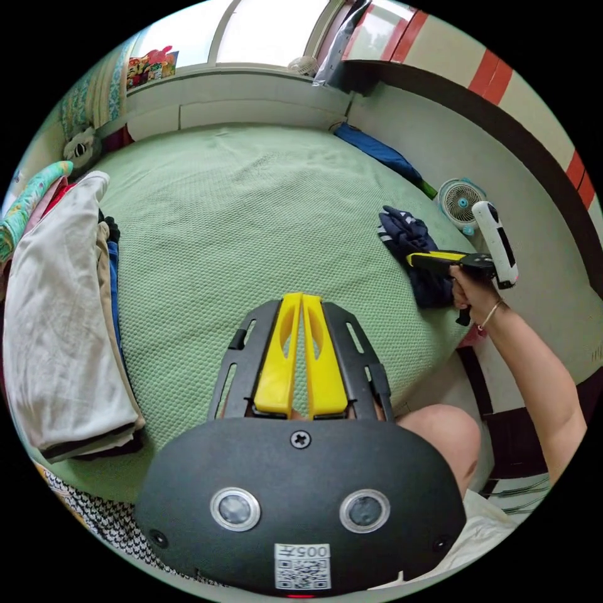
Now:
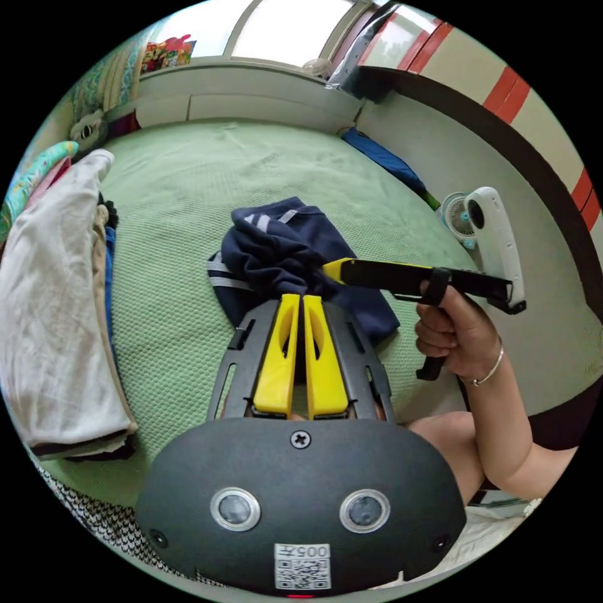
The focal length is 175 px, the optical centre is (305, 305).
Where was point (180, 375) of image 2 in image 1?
[183, 372]
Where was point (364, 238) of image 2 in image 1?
[357, 231]
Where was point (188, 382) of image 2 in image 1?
[190, 378]
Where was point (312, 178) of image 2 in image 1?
[303, 176]
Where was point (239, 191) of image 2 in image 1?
[231, 197]
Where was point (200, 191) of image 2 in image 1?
[194, 200]
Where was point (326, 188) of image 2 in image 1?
[317, 186]
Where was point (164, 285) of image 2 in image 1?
[166, 291]
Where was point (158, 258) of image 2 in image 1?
[159, 266]
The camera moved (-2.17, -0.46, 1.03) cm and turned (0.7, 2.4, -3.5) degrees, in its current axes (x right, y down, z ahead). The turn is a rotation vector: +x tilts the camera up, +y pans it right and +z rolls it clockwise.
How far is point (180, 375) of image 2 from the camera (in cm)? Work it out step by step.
Same point in image 1: (183, 372)
Lens distortion: too large to triangulate
Depth: about 16.9 cm
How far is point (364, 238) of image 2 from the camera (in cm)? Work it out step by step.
Same point in image 1: (357, 231)
Lens distortion: too large to triangulate
Depth: about 36.6 cm
